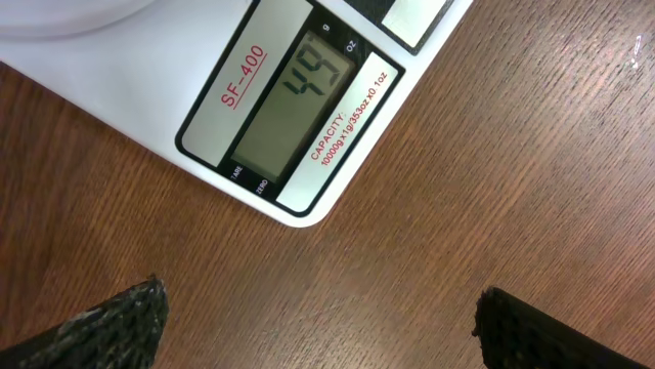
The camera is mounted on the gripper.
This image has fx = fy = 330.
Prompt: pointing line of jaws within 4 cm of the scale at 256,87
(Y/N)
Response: N

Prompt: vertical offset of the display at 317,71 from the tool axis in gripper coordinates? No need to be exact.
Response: up: 6 cm

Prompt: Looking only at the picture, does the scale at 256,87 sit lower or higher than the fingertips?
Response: higher

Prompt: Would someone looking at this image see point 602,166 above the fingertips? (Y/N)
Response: Y

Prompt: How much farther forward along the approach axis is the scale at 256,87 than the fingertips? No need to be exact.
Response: about 5 cm

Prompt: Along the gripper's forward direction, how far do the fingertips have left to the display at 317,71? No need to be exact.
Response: about 5 cm

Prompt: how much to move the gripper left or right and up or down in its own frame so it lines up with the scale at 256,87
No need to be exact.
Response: left: 2 cm and up: 5 cm

